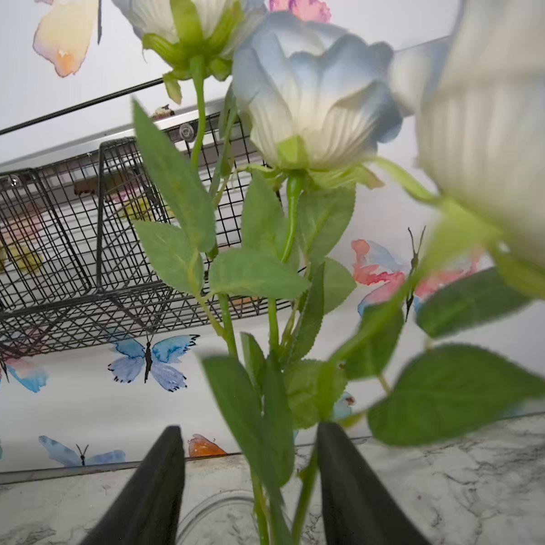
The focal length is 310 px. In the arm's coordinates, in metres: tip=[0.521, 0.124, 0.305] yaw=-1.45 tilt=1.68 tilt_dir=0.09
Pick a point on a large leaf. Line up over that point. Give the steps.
Large leaf: pixel (176, 260)
Spot straight below the gripper: (250, 461)
Gap right in the image: about -0.027 m
Gap up in the image: about 0.076 m
Image right, in the arm's axes = (cos(yaw), sin(yaw)) = (cos(-1.45), sin(-1.45)) = (0.121, -0.993)
Image up, in the arm's axes = (-sin(yaw), cos(yaw)) = (0.993, 0.121)
Move = gap right * image right + gap up * image up = -0.027 * (0.121, -0.993) + 0.076 * (0.993, 0.121) = (0.072, 0.036) m
Target = tip + move = (0.521, 0.124) + (0.072, 0.036) = (0.593, 0.160) m
Distance to move = sqrt(0.072^2 + 0.036^2) = 0.080 m
Lined up to begin with (within 0.02 m)? 0.080 >= 0.02, so no
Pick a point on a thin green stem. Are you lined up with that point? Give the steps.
Thin green stem: pixel (221, 296)
Spot straight below the gripper: (250, 461)
Gap right in the image: about -0.008 m
Gap up in the image: about 0.069 m
Image right, in the arm's axes = (cos(yaw), sin(yaw)) = (cos(-1.45), sin(-1.45)) = (0.121, -0.993)
Image up, in the arm's axes = (-sin(yaw), cos(yaw)) = (0.993, 0.121)
Move = gap right * image right + gap up * image up = -0.008 * (0.121, -0.993) + 0.069 * (0.993, 0.121) = (0.068, 0.016) m
Target = tip + move = (0.521, 0.124) + (0.068, 0.016) = (0.589, 0.140) m
Distance to move = sqrt(0.068^2 + 0.016^2) = 0.070 m
Lined up (within 0.02 m)? 0.070 >= 0.02, so no
